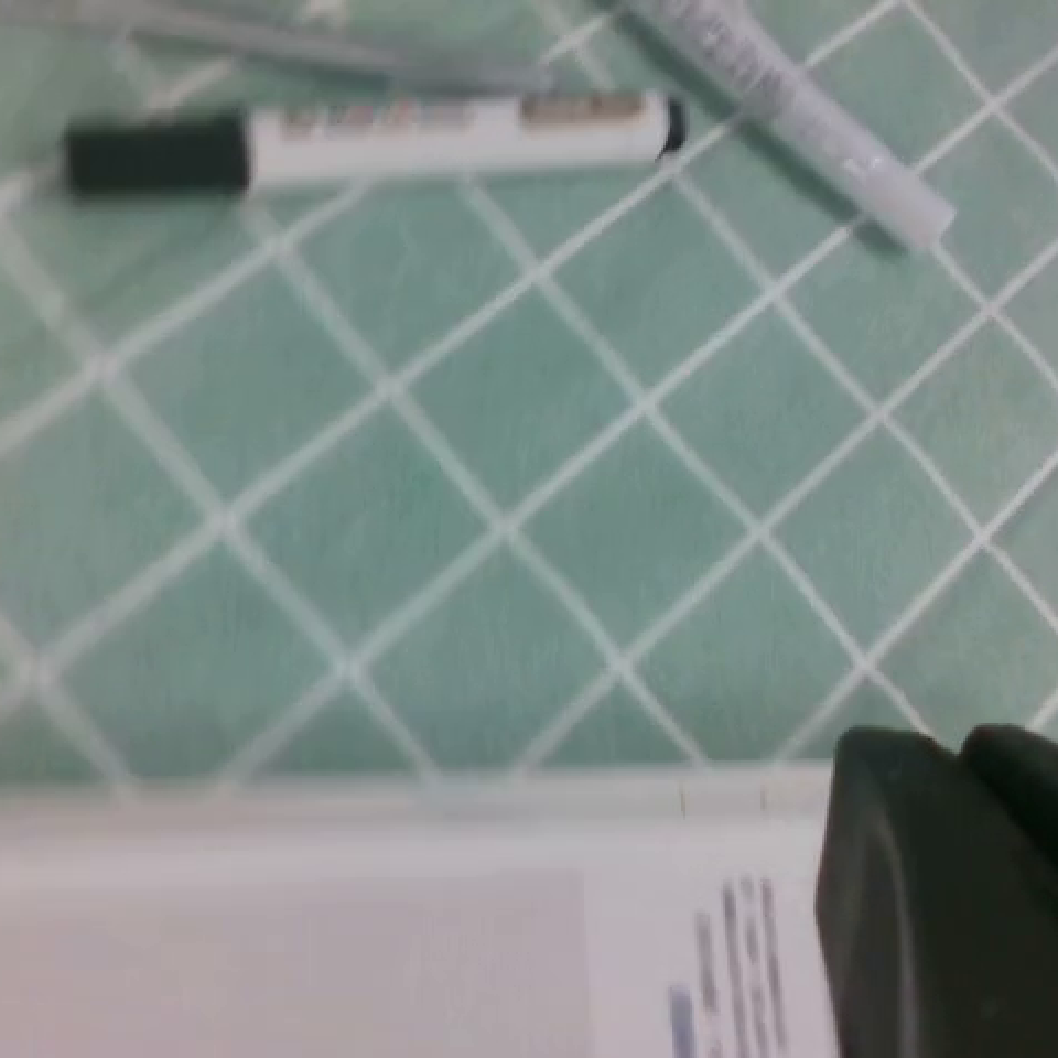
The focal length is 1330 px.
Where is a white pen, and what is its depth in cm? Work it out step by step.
Position in the image: (239, 153)
Edges: (67, 164), (683, 120)
Size in the image = √((683 - 67)² + (164 - 120)²) = 618 px
Real size ≈ 13.6 cm
Depth = focal length · real size / size in the image = 1330 · 13.6 / 618 = 29.3 cm
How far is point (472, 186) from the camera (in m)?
0.298
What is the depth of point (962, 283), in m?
0.325
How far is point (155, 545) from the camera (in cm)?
25.9
